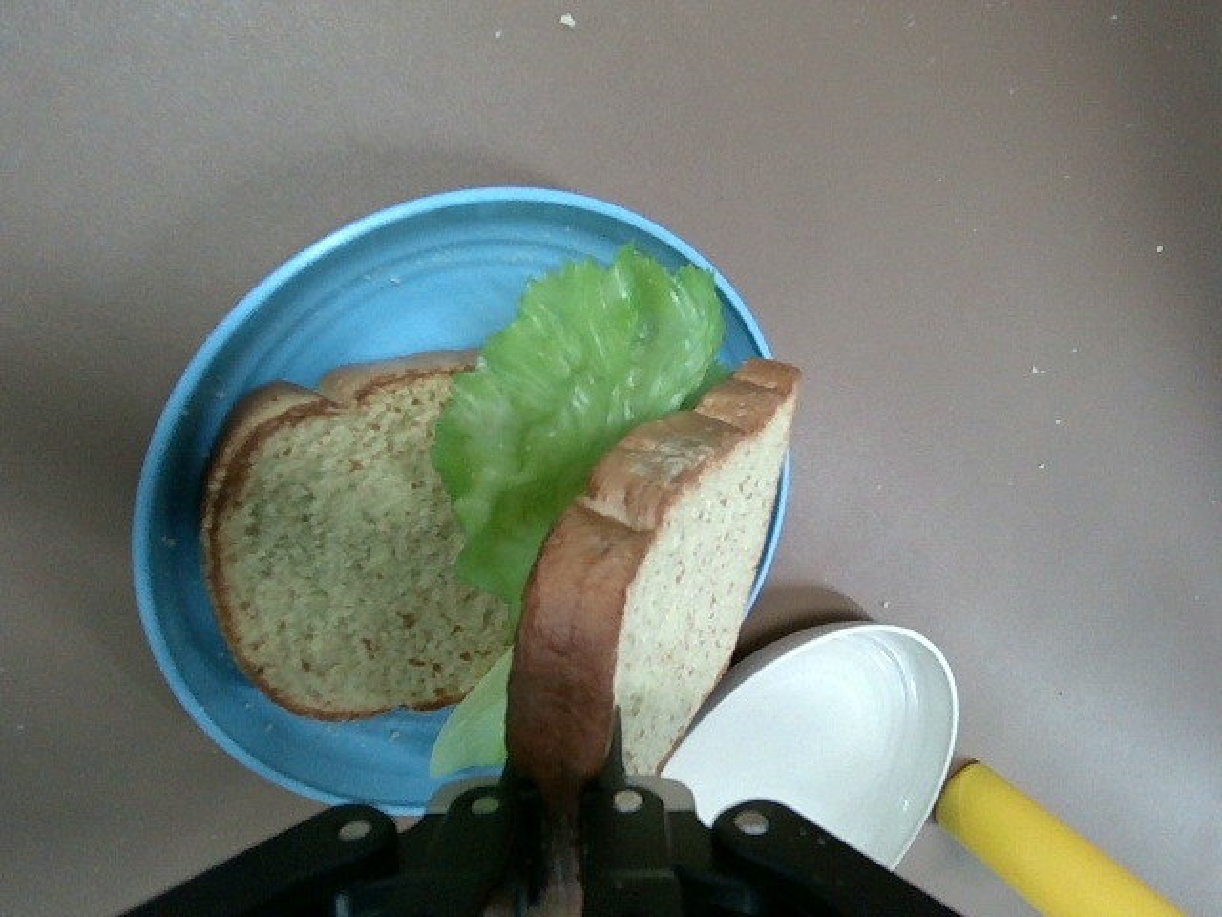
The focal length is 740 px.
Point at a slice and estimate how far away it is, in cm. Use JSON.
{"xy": [350, 619], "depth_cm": 20.6}
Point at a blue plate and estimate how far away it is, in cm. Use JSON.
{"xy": [426, 276], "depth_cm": 20.2}
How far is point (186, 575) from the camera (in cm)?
19.2
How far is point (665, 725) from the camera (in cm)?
16.4
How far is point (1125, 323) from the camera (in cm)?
37.9
